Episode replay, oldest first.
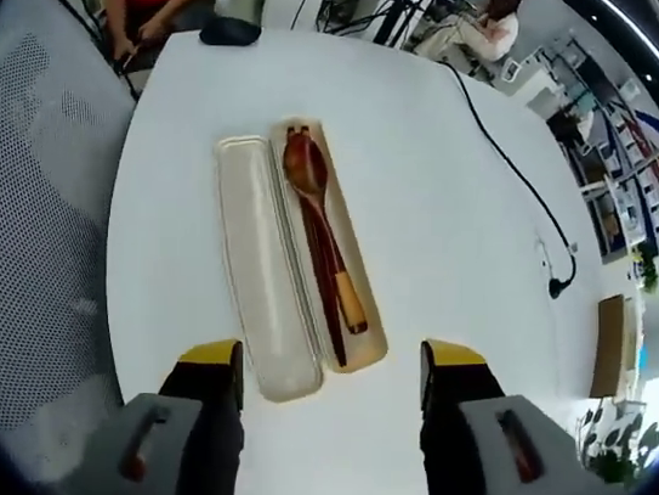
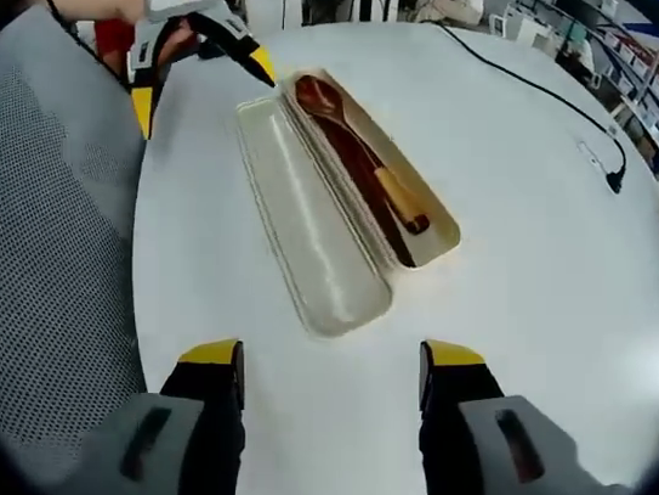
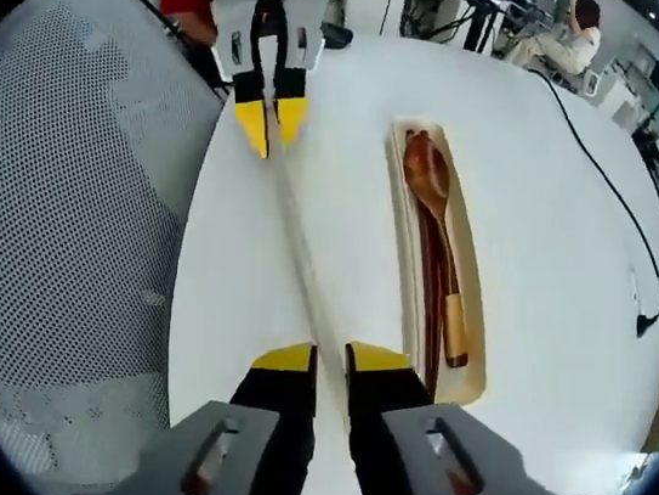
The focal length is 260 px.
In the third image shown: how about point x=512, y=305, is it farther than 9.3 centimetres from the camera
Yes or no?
yes
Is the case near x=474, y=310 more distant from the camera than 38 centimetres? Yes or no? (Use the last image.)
no
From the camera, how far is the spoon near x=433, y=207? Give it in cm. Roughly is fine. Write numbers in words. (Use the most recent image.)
eighteen centimetres
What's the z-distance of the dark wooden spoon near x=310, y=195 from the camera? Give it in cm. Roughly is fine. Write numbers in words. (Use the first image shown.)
twenty-two centimetres
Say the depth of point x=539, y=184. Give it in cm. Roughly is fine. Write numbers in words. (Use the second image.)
nineteen centimetres
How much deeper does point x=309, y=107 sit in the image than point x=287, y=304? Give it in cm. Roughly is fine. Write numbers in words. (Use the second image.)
six centimetres
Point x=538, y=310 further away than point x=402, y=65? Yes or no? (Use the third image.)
no
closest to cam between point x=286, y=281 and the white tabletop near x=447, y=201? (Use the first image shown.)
point x=286, y=281
